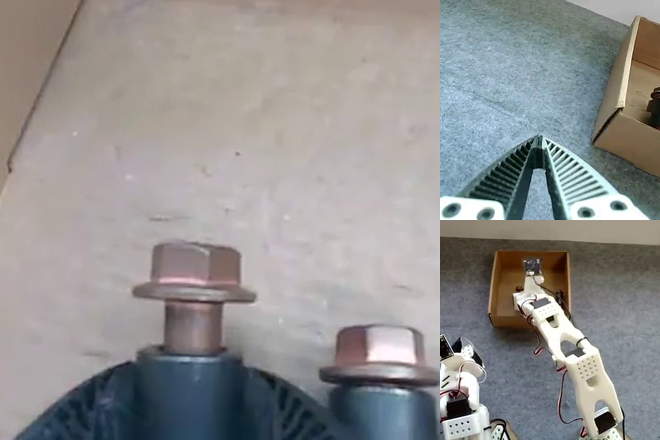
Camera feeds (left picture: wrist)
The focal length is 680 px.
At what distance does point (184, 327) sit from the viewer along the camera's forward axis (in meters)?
0.114

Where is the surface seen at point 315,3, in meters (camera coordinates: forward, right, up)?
(0.185, 0.026, 0.058)

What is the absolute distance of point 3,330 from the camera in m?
0.177

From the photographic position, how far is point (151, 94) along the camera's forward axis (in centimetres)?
19.0

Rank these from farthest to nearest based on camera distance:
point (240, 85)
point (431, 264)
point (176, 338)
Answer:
1. point (240, 85)
2. point (431, 264)
3. point (176, 338)

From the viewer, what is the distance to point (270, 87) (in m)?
0.180

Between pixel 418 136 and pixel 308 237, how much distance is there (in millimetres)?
36

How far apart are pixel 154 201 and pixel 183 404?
3.00 inches

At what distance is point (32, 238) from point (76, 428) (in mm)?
89

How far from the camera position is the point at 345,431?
10.0 centimetres

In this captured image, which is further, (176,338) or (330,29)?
(330,29)

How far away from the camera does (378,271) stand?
15.8 cm

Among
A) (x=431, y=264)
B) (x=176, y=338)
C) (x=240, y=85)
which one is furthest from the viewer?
(x=240, y=85)

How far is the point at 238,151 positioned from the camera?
0.177 m

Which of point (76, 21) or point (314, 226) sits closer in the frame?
point (314, 226)

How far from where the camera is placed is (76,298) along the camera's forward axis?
175mm

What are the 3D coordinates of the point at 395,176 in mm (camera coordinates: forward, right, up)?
(164, 42, 10)

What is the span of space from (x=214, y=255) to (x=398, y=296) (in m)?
0.059

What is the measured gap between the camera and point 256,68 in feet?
0.601

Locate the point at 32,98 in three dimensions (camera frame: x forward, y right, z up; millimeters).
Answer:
(195, -52, 34)

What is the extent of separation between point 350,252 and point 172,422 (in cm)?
6.8

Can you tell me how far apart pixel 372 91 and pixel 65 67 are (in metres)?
0.088

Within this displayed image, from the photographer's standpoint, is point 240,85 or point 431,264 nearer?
point 431,264
